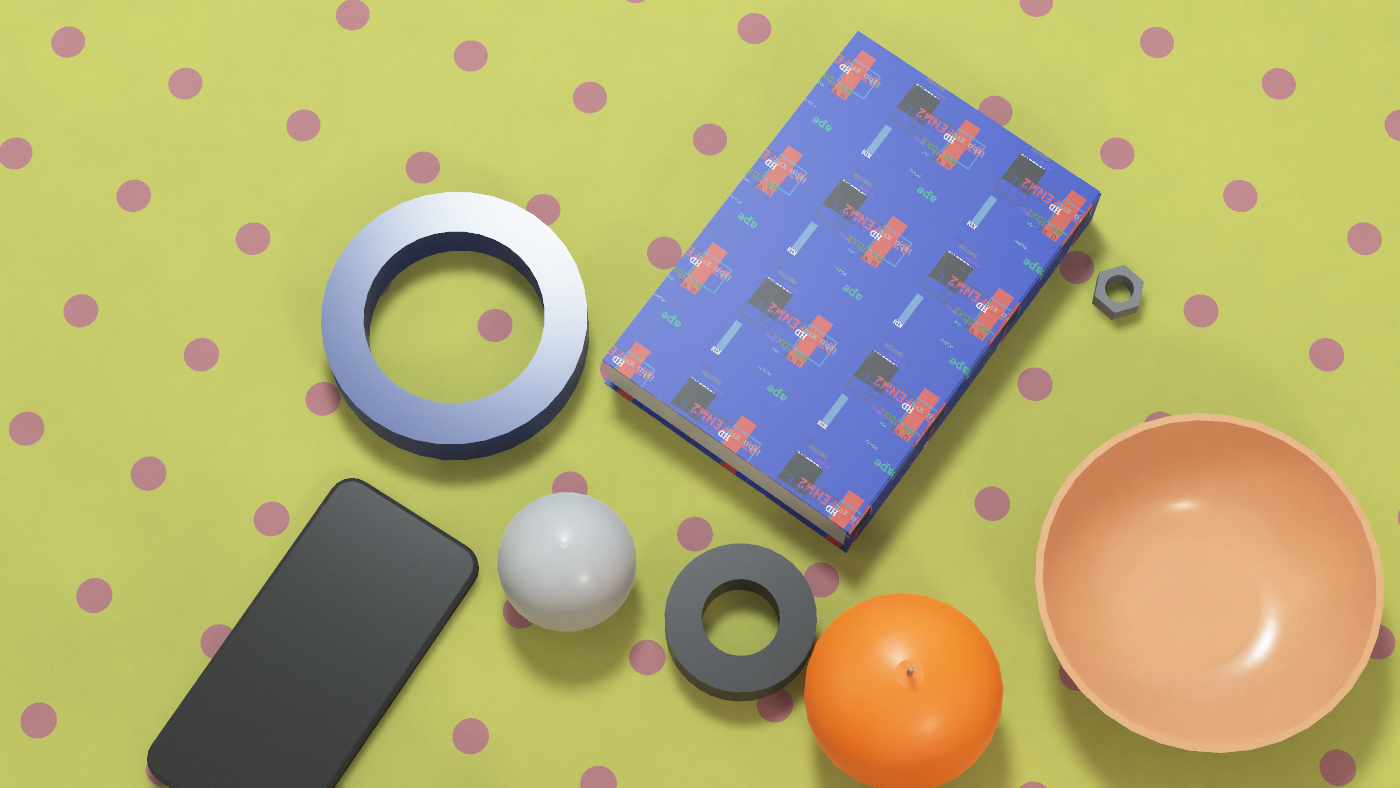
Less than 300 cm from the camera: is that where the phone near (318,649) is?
Yep

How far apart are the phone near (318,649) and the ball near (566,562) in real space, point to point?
Approximately 12 cm

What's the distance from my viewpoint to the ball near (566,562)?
Approximately 118 cm

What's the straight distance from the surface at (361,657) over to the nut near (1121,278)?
Approximately 36 cm

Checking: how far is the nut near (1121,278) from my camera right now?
Approximately 127 cm

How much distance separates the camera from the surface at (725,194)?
Approximately 128 cm

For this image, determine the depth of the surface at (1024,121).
Approximately 129 cm

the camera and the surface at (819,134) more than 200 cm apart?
Nope

